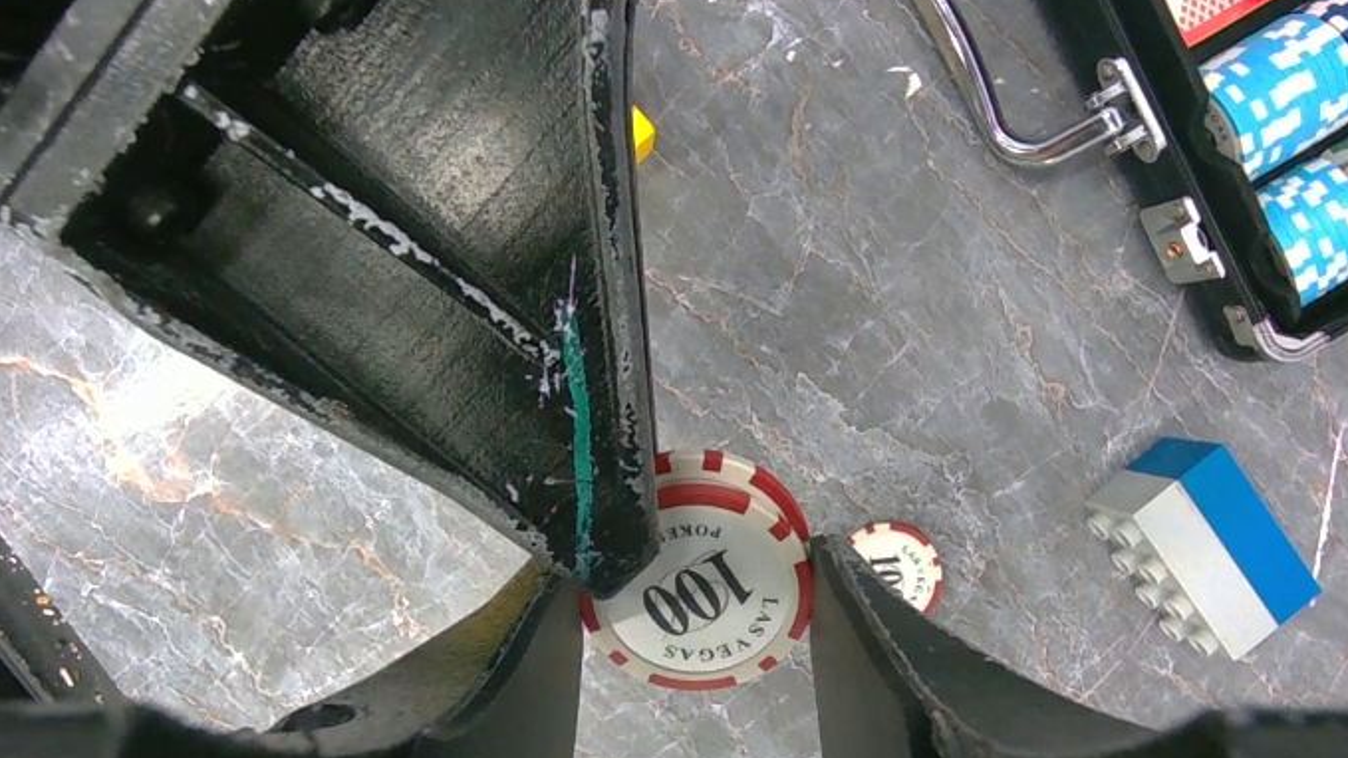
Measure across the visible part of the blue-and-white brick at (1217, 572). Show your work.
Actual span ~ 7.1 cm
Edge pixels: (1138, 459), (1263, 638)
Span in the image = sqrt((1263 - 1138)**2 + (638 - 459)**2) = 218 px
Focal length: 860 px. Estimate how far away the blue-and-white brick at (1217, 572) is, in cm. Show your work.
Depth = focal length * actual span / span in the image = 860 * 7.1 / 218 = 28.0 cm
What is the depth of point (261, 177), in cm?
9.6
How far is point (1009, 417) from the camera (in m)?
0.302
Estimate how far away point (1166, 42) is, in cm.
25.3
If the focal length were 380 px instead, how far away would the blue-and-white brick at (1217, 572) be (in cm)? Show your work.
Depth = focal length * actual span / span in the image = 380 * 7.1 / 218 = 12.4 cm
